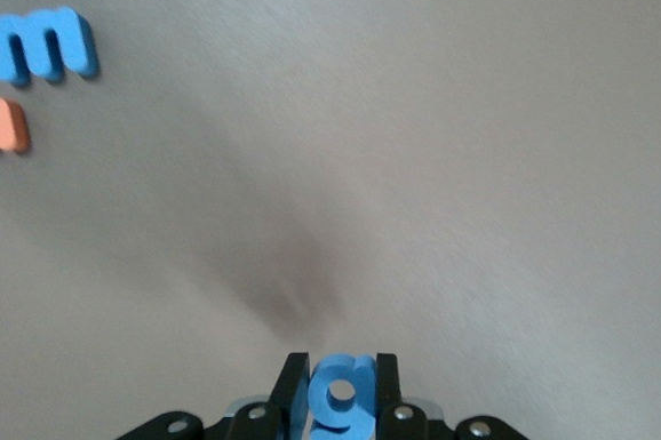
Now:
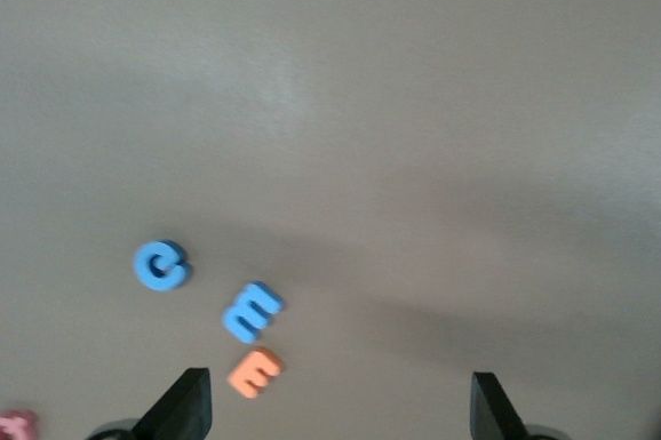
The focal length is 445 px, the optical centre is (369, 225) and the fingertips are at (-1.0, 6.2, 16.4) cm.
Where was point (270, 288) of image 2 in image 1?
[92, 36]
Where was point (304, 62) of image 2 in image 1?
out of view
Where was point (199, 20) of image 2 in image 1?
out of view
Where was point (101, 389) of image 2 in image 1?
out of view
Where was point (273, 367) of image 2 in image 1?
[11, 140]
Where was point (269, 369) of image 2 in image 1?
[3, 138]
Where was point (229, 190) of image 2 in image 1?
out of view
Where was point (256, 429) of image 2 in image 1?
out of view
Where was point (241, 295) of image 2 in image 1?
[44, 13]
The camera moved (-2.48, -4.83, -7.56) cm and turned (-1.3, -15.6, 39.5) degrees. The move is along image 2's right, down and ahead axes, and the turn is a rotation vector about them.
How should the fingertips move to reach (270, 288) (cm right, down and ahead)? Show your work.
Match in image 1: (92, 36)
Lens distortion: small
With the camera's turn undone = (92, 36) rotated by (1.3, 15.6, -39.5) degrees = (181, 206)
Parallax in x = 181 − 270 = -89 px
Pixels from centre = 181 − 369 = -188 px
Depth = (focal length × move right − pixels from centre × move ahead) ÷ parallax = (445 × (-2.48) − (-188) × (-7.56)) ÷ (-89) = (-1103.6 − 1421.28) ÷ (-89) = -2524.88 ÷ (-89) = 28.4 cm
Right of the camera = (x − centre x) × depth ÷ focal length = (270 − 369) × 28.4 ÷ 445 = -6.3 cm
Down from the camera = (y − centre y) × depth ÷ focal length = (288 − 225) × 28.4 ÷ 445 = 4.0 cm
From the fingertips = (right, down, depth) − fingertips = (-6.3, 4.0, 28.4) − (-1.0, 6.2, 16.4) = (-5.3, -2.2, 12.0) cm
If I closed now, would that point be between the fingertips? no
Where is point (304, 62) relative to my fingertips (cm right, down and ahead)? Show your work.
Match in image 1: out of view, so can't triangulate
Estimated depth ≈ 25.7 cm
Right of the camera = (x − centre x) × depth ÷ focal length = (304 − 369) × 25.7 ÷ 445 = -3.8 cm
Down from the camera = (y − centre y) × depth ÷ focal length = (62 − 225) × 25.7 ÷ 445 = -9.4 cm
From the fingertips = (right, down, depth) − fingertips = (-3.8, -9.4, 25.7) − (-1.0, 6.2, 16.4) = (-2.8, -15.6, 9.3) cm
If I closed now, would that point be between the fingertips? no
